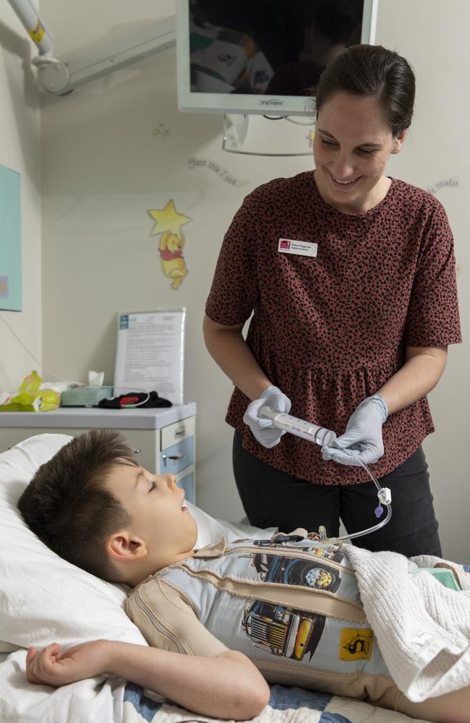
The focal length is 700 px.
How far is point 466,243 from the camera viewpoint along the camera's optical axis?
8.21 feet

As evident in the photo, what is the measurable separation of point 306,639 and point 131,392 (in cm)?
154

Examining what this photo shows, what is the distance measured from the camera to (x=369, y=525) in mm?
1517

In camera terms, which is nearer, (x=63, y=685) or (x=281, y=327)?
(x=63, y=685)

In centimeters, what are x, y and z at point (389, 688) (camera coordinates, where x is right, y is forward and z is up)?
(23, 107, -50)

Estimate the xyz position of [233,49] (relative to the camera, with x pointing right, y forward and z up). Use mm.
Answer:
(-6, 2262, 1002)

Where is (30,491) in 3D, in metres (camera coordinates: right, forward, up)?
(-0.38, 1.32, -0.24)

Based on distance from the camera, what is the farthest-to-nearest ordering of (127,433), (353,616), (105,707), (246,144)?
(246,144)
(127,433)
(353,616)
(105,707)

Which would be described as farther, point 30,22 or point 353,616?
point 30,22

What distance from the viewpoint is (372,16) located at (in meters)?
2.15

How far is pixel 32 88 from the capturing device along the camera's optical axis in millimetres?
2689

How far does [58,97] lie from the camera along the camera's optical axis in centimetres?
272

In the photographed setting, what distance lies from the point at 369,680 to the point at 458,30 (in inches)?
87.2

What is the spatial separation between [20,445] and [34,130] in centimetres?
158

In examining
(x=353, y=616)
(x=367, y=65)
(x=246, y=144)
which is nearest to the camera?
(x=353, y=616)

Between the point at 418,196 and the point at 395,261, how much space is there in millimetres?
159

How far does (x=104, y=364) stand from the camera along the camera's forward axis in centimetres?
276

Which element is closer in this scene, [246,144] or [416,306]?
[416,306]

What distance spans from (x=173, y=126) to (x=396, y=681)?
2181mm

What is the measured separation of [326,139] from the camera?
1388mm

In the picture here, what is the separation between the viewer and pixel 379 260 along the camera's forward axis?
1.50 m

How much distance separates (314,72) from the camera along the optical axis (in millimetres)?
2234

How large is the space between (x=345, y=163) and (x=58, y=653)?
0.99 meters
